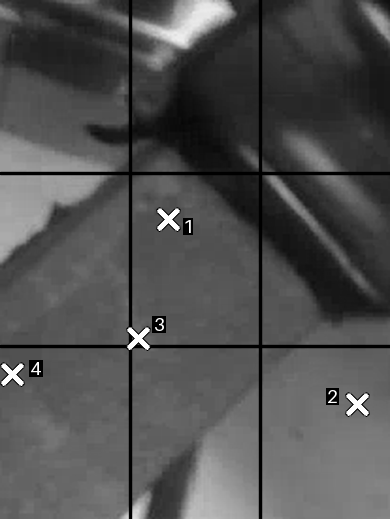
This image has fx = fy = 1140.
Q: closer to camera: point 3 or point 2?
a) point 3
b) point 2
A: a)
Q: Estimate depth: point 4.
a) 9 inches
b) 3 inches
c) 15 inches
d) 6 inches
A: b)
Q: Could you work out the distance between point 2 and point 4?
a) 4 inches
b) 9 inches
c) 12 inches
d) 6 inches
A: b)
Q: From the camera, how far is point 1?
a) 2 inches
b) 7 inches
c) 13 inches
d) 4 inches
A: d)
